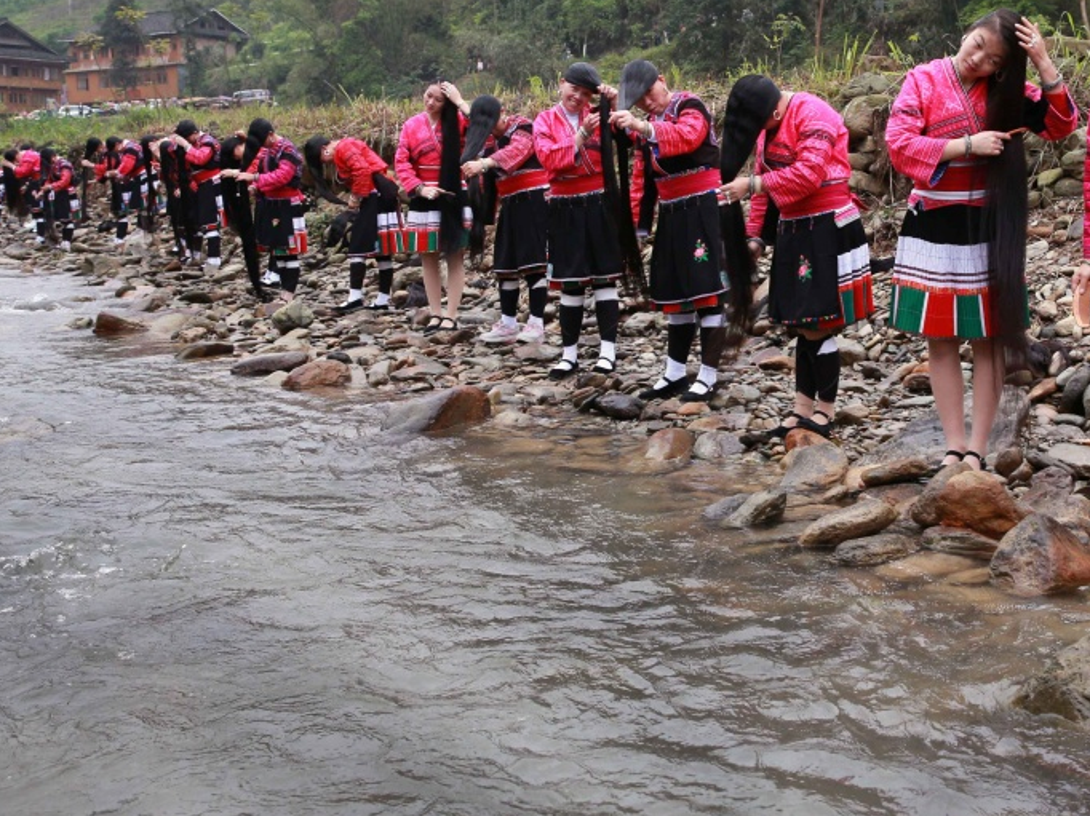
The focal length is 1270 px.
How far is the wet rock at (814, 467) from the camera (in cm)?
580.5
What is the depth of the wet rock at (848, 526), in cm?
485.9
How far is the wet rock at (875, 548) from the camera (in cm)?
473.0
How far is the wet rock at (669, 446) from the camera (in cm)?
663.7
